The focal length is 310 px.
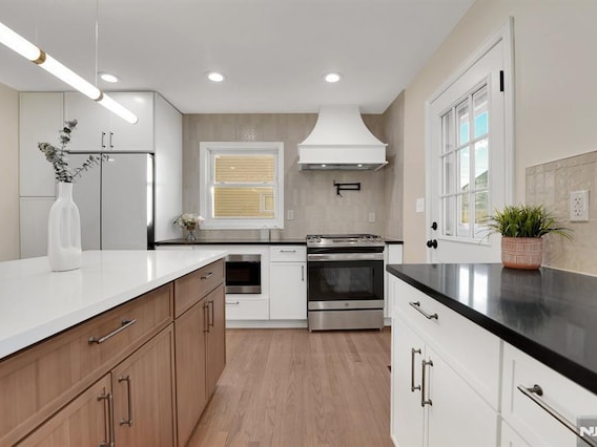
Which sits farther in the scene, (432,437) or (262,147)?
(262,147)

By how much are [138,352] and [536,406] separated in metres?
1.11

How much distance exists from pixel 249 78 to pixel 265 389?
261cm

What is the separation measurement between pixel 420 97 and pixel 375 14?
939mm

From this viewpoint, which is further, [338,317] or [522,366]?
[338,317]

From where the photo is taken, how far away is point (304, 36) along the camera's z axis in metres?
2.21

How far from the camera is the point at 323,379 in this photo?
218 cm

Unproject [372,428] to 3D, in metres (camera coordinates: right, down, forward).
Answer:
(0.40, 1.12, 1.66)

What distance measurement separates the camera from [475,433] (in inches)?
29.8

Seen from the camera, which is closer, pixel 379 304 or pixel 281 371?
pixel 281 371

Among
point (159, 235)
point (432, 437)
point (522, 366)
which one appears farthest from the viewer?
point (159, 235)

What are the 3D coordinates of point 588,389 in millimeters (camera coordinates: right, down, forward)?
(430, 247, 443)

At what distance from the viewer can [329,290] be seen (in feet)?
10.3

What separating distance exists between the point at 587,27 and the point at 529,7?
0.40m

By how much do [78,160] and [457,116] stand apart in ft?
11.6

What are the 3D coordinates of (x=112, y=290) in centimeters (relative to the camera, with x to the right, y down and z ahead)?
(-57, 21, 97)

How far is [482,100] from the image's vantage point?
1791 mm

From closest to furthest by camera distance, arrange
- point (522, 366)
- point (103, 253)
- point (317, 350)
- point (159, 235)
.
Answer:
point (522, 366) < point (103, 253) < point (317, 350) < point (159, 235)

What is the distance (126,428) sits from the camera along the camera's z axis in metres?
0.97

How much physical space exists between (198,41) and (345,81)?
133 centimetres

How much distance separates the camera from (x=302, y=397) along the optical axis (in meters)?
1.96

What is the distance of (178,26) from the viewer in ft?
7.01

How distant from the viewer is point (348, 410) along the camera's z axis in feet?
5.97
